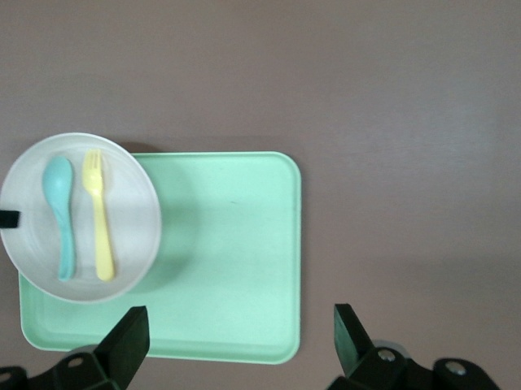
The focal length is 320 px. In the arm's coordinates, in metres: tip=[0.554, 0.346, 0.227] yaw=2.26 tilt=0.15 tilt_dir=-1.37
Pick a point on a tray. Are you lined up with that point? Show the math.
Tray: pixel (228, 244)
Spot straight below the gripper: (276, 236)
Offset right in the picture ≈ -0.059 m
Offset up in the picture ≈ -0.011 m
Picture right, in the arm's axes = (cos(yaw), sin(yaw)) = (cos(2.26), sin(2.26)) = (-0.636, 0.772)
Picture up, in the arm's axes = (-sin(yaw), cos(yaw)) = (-0.772, -0.636)
Move = offset right · picture right + offset up · picture up = -0.059 · (-0.636, 0.772) + (-0.011) · (-0.772, -0.636) = (0.046, -0.039) m
Goal = tip + move = (0.554, 0.346) + (0.046, -0.039) = (0.600, 0.307) m
Distance to move = √(0.046² + (-0.039)²) = 0.060 m
Lined up (within 0.02 m)? 0.060 ≥ 0.02, so no
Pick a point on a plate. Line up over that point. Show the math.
Plate: pixel (130, 212)
Spot straight below the gripper: (276, 236)
Offset right in the picture ≈ -0.184 m
Offset up in the picture ≈ 0.030 m
Picture right, in the arm's axes = (cos(yaw), sin(yaw)) = (cos(2.26), sin(2.26)) = (-0.636, 0.772)
Picture up, in the arm's axes = (-sin(yaw), cos(yaw)) = (-0.772, -0.636)
Move = offset right · picture right + offset up · picture up = -0.184 · (-0.636, 0.772) + 0.030 · (-0.772, -0.636) = (0.094, -0.161) m
Goal = tip + move = (0.554, 0.346) + (0.094, -0.161) = (0.648, 0.185) m
Distance to move = √(0.094² + (-0.161)²) = 0.186 m
Lined up before moving (within 0.02 m)? 0.186 ≥ 0.02, so no
